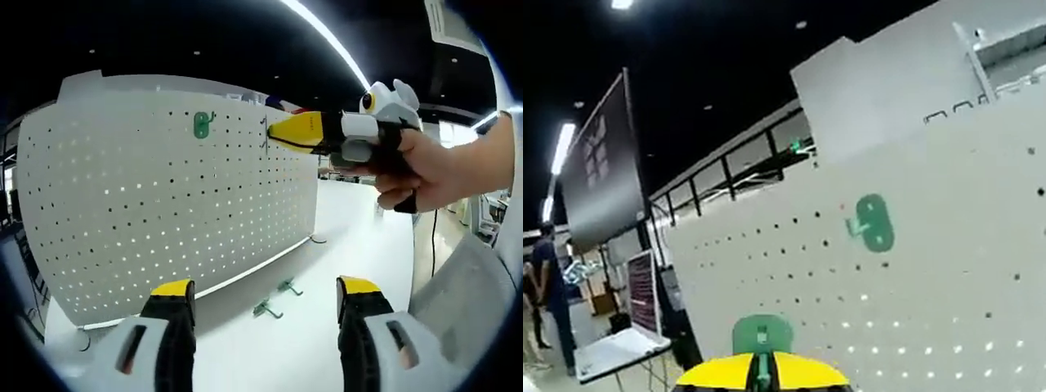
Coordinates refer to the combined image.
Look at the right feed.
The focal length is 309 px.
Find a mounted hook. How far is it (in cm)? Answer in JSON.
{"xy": [870, 223], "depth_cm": 23.0}
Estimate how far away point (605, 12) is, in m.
1.717
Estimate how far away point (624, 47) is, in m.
2.167
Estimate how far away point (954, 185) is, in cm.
17.8
